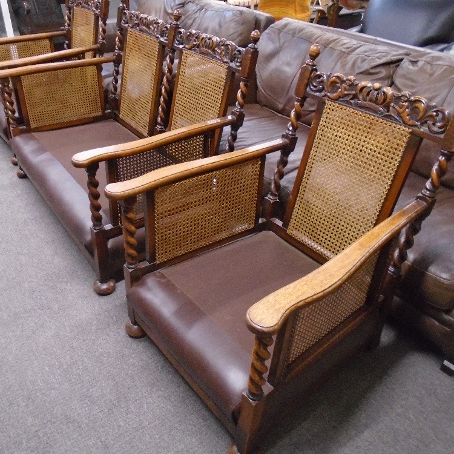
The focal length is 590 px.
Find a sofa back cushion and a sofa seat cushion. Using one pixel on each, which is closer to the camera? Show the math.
Sofa back cushion: pixel (331, 59), depth ≈ 236.9 cm
Sofa seat cushion: pixel (217, 308), depth ≈ 168.1 cm
Comparison: 168.1 < 236.9
Answer: sofa seat cushion
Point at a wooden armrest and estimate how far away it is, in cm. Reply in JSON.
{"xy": [327, 273], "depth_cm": 143.1}
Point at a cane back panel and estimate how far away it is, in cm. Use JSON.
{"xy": [345, 178], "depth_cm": 173.3}
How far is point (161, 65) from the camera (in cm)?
238.8
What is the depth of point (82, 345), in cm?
198.9
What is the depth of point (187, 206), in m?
1.820
